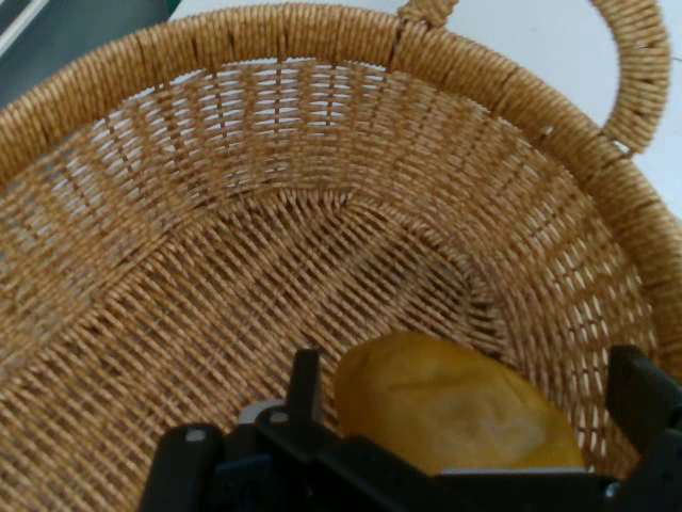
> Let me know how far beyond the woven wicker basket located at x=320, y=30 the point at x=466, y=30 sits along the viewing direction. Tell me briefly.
Looks like 122 millimeters.
